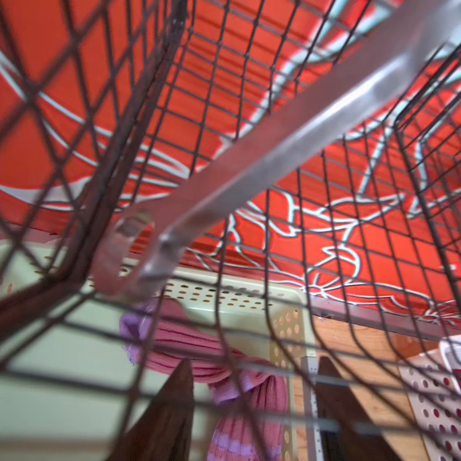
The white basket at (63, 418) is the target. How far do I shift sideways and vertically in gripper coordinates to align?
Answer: 167 millimetres to the left and 158 millimetres down
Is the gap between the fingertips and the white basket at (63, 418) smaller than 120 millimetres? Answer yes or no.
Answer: no
